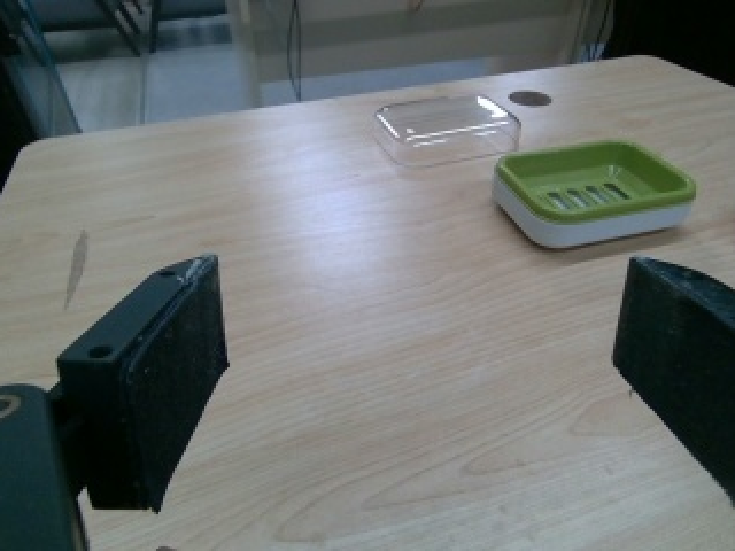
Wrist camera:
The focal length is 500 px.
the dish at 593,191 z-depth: 0.40 metres.
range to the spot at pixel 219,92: 2.54 metres.
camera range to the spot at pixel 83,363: 0.06 metres.
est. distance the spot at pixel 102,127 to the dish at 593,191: 2.41 metres.
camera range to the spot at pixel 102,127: 2.27 metres.
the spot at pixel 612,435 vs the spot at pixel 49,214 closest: The spot at pixel 612,435.
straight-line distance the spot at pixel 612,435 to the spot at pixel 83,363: 0.25 metres.
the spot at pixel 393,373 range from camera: 0.28 metres.
